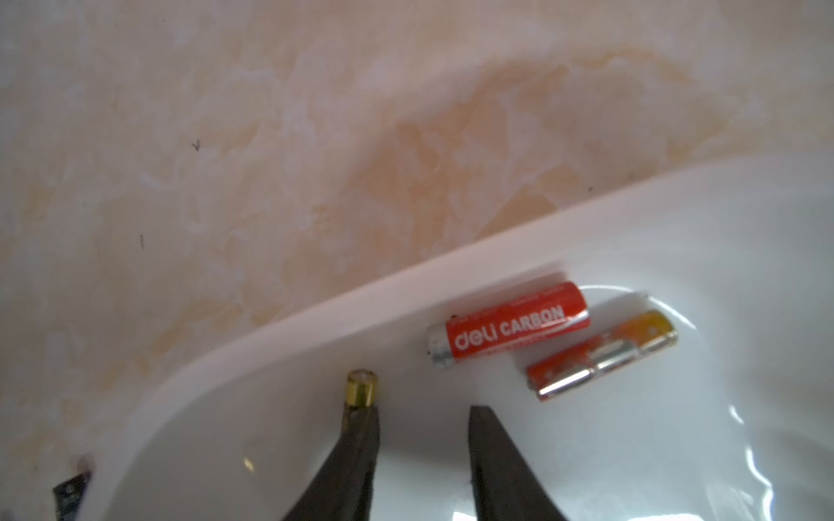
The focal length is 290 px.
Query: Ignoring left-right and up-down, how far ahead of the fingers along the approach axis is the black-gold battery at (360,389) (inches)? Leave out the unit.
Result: 0.5
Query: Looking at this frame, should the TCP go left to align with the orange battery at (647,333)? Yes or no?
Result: No.
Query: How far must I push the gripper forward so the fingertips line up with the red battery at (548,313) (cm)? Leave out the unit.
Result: 1.1
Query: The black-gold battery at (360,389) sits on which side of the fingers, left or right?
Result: left
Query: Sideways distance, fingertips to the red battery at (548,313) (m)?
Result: 0.039 right
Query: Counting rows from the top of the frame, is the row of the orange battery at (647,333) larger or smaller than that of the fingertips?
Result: Smaller.
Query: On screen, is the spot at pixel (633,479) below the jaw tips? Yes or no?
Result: Yes.
